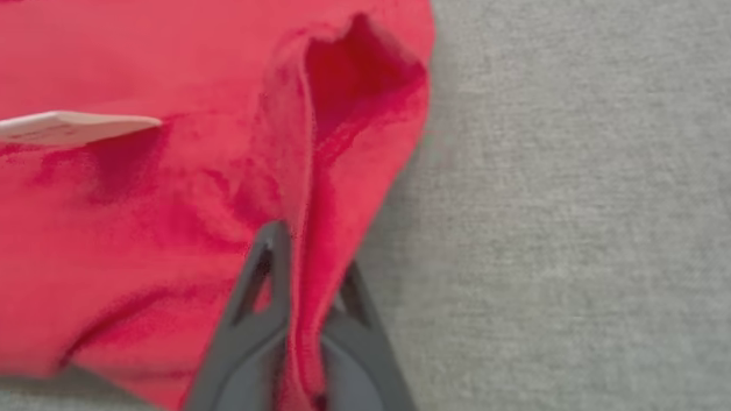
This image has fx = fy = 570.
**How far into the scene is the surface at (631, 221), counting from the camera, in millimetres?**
The camera is 147 millimetres from the surface at (631, 221).

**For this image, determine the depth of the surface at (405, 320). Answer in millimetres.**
The camera is 136 millimetres from the surface at (405, 320).

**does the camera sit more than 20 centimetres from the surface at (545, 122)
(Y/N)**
N.

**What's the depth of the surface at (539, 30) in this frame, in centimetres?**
Depth: 19.7 centimetres.

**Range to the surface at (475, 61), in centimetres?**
Close to 19.0 centimetres.

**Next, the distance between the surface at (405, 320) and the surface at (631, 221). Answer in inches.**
It's about 2.4 inches.

